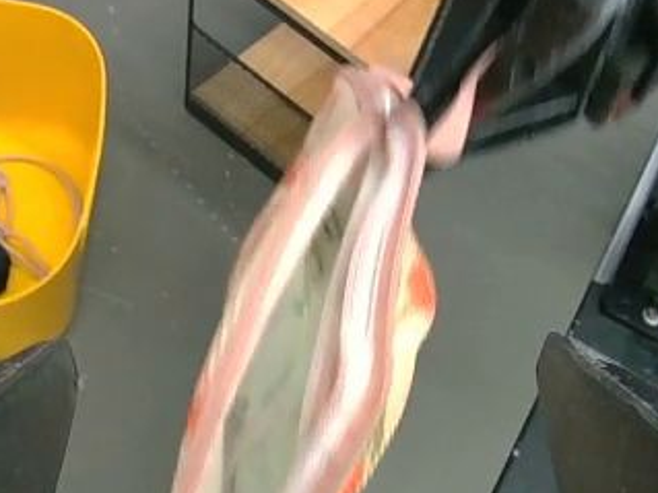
How far is the point at [329, 31] located from the point at [219, 102]?
A. 25.9 centimetres
B. 17.2 centimetres
B
How far is the point at [543, 442] located from the point at [25, 454]?
A. 46.9 centimetres
B. 24.0 centimetres
A
How far is the point at [289, 79] located from the point at [112, 293]?
A. 21.8 centimetres
B. 55.3 centimetres
C. 34.8 centimetres
D. 13.7 centimetres
A
Are the camera and the point at [25, 454] separated by more than 7 centimetres?
A. Yes
B. No
A
Between the point at [329, 31] and the point at [112, 293], which is nearer the lens?
A. the point at [329, 31]
B. the point at [112, 293]
A
What's the z-distance of the point at [543, 442] from the camera?
A. 96.4 centimetres
B. 172.1 centimetres
C. 54.0 centimetres
C
Looking at this photo, what's the depth of the point at [219, 102]?
A. 102.2 centimetres
B. 60.5 centimetres
B
